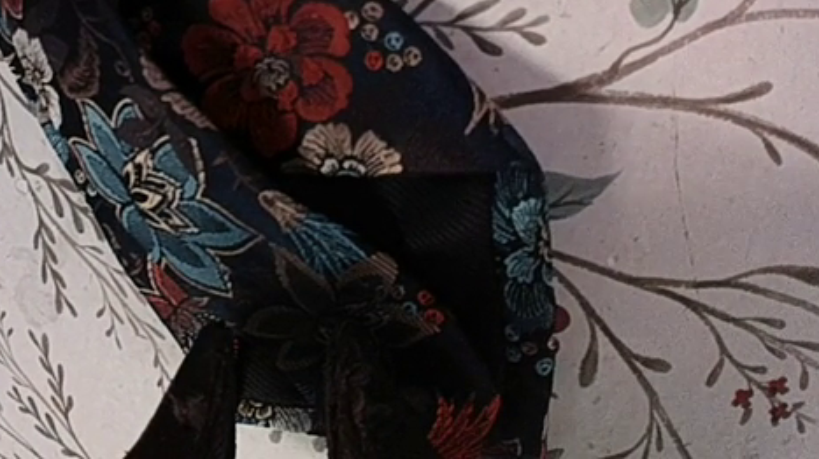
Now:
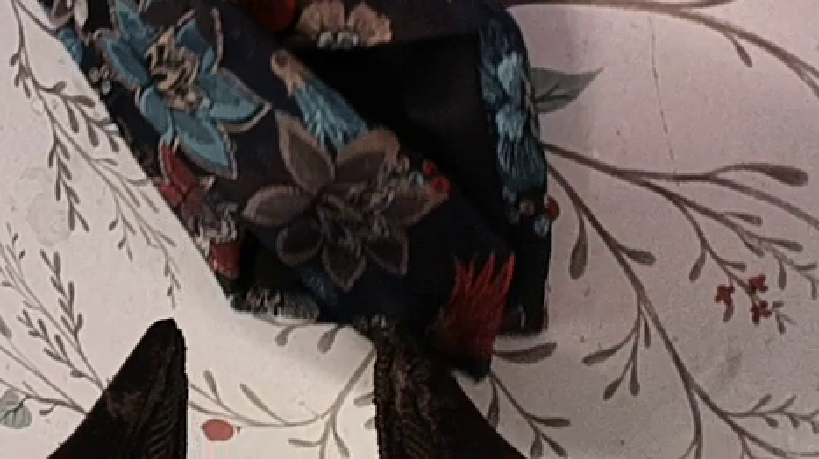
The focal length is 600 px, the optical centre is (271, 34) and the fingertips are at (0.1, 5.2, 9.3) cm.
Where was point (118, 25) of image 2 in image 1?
[92, 136]
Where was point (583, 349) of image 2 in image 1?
[591, 454]
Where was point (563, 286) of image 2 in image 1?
[572, 394]
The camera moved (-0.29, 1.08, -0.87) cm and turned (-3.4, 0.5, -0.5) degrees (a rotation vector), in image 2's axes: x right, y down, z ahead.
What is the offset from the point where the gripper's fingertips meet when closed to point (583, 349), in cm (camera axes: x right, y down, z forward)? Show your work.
In image 1: (591, 454)
Lens distortion: too large to triangulate
Estimated depth ≈ 8.7 cm
Right of the camera ≈ 5.6 cm
Down from the camera ≈ 5.7 cm
From the fingertips = (right, down, depth) − fingertips = (5.6, 5.7, 8.7) − (0.1, 5.2, 9.3) = (5.5, 0.5, -0.6) cm
Between the fingers? no
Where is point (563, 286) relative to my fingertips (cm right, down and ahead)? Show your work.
In image 1: (572, 394)
Lens distortion: too large to triangulate
Estimated depth ≈ 9.0 cm
Right of the camera ≈ 5.1 cm
Down from the camera ≈ 4.4 cm
From the fingertips = (right, down, depth) − fingertips = (5.1, 4.4, 9.0) − (0.1, 5.2, 9.3) = (5.0, -0.8, -0.3) cm
Between the fingers? maybe
